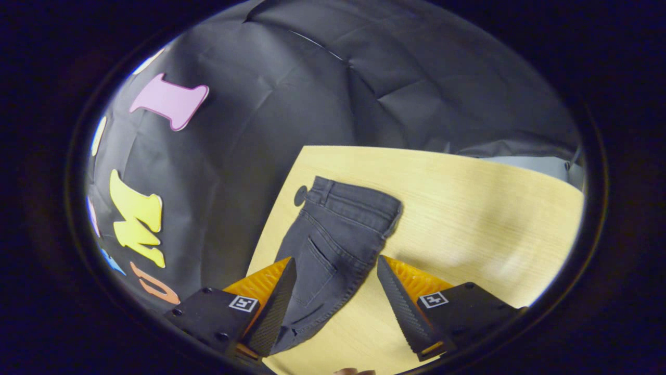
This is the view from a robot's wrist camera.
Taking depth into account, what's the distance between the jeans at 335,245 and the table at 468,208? About 16.7 cm apart.
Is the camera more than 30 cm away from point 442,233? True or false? false
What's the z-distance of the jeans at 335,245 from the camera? About 21.0 cm.
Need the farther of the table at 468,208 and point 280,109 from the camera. Point 280,109 is farther.
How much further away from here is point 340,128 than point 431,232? Depth difference is 39.3 cm.
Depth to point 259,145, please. Roughly 44.1 cm from the viewpoint.
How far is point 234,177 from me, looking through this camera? It's 41.7 cm away.
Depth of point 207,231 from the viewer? I'd say 39.0 cm.
